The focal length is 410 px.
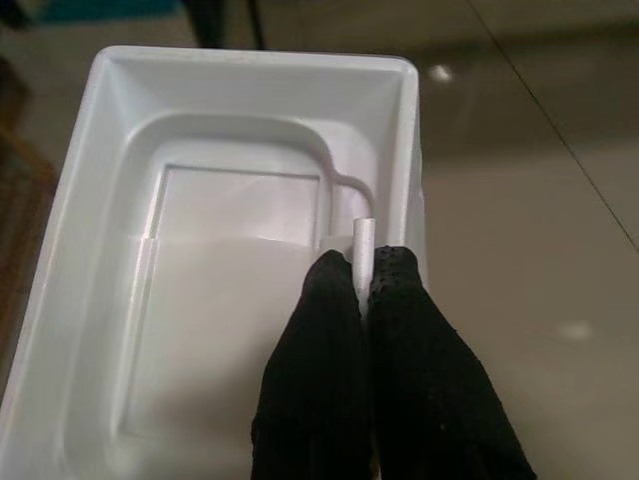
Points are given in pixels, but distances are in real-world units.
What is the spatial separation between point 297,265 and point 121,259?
0.185ft

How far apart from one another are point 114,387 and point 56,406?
15 millimetres

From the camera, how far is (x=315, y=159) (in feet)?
0.418

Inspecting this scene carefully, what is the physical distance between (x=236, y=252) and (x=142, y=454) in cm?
6.4

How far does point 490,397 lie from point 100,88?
127 mm

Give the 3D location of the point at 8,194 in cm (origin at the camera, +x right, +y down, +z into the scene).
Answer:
(-67.6, -9.8, 86.9)

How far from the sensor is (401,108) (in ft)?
0.363

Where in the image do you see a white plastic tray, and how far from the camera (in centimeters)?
(241, 210), 13.1 centimeters

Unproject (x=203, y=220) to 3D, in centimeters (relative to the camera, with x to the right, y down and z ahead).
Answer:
(-3.8, -0.6, 13.2)

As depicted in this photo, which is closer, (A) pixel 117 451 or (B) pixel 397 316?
(B) pixel 397 316

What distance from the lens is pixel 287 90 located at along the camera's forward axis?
0.382 ft

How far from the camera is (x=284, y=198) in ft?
0.422

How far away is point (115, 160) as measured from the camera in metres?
0.127

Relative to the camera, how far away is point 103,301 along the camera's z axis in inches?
4.81

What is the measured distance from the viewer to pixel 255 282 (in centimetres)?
12.4

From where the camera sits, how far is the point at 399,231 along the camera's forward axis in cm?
10.2

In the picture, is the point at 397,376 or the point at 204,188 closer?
the point at 397,376

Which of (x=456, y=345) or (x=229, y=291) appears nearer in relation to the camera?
(x=456, y=345)
